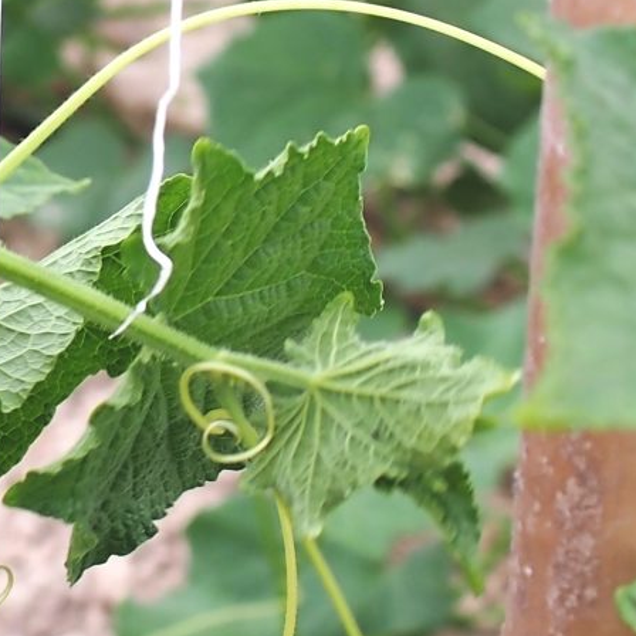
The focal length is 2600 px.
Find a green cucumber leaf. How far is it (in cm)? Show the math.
Position in the image: (215, 300)
Opposite edges: (67, 567), (359, 131)
Size in the image = √((359 - 67)² + (567 - 131)²) = 525 px
Physical size ≈ 14.4 cm
Depth = focal length × physical size / size in the image = 2600 × 14.4 / 525 = 71.3 cm
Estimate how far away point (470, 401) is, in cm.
65.4
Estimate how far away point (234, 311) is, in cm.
71.3
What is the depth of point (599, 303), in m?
0.544
